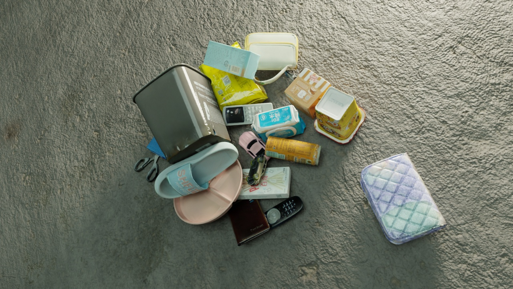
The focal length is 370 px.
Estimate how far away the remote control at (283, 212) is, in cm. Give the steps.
Edge pixels: (267, 221), (302, 201)
Real size parallel to the image plane ~ 10.6 cm
Size in the image = sqrt((302 - 267)**2 + (221 - 201)**2) = 40 px
Depth = focal length * real size / size in the image = 370 * 10.6 / 40 = 98.0 cm
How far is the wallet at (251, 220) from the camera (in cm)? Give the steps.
Edge pixels: (237, 200), (255, 237)
Real size parallel to the image plane ~ 11.2 cm
Size in the image = sqrt((255 - 237)**2 + (237 - 200)**2) = 41 px
Depth = focal length * real size / size in the image = 370 * 11.2 / 41 = 101.1 cm
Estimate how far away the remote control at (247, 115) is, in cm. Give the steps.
Edge pixels: (222, 112), (273, 108)
Real size parallel to the image plane ~ 15.0 cm
Size in the image = sqrt((273 - 222)**2 + (112 - 108)**2) = 51 px
Depth = focal length * real size / size in the image = 370 * 15.0 / 51 = 108.8 cm
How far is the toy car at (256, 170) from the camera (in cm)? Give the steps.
Edge pixels: (261, 154), (252, 186)
Real size parallel to the image plane ~ 9.0 cm
Size in the image = sqrt((261 - 252)**2 + (186 - 154)**2) = 33 px
Depth = focal length * real size / size in the image = 370 * 9.0 / 33 = 100.9 cm
